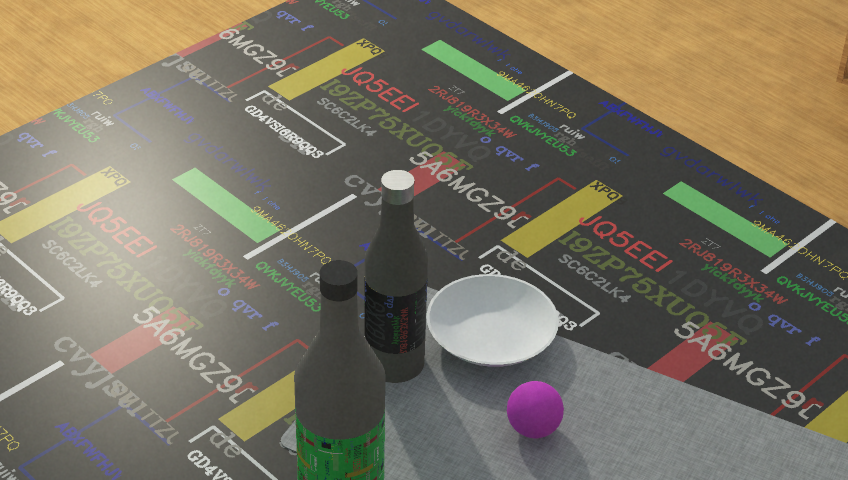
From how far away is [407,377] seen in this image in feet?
5.340

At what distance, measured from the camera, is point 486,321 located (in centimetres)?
169.3

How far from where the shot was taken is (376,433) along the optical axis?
1.387 meters

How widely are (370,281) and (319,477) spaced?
0.745 ft

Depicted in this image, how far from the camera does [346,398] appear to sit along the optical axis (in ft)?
4.406

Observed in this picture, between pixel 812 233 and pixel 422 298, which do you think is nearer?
pixel 422 298

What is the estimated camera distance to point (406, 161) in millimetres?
1904

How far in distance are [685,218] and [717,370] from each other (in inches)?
9.41

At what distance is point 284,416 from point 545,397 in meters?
0.254

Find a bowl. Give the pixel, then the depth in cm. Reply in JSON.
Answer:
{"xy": [492, 320], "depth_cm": 169.5}

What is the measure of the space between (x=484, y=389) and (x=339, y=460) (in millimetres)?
276

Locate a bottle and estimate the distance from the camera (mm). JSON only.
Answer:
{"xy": [396, 283], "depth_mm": 1543}

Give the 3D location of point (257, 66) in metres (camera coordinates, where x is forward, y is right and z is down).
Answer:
(2.043, -0.206, -0.215)

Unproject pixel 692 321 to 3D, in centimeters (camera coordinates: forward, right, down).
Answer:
(170.9, 27.8, 8.4)

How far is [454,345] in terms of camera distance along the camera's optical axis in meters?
1.661

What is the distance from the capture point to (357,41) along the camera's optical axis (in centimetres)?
209.1

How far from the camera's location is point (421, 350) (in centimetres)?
162.1

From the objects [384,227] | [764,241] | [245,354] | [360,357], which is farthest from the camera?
[764,241]
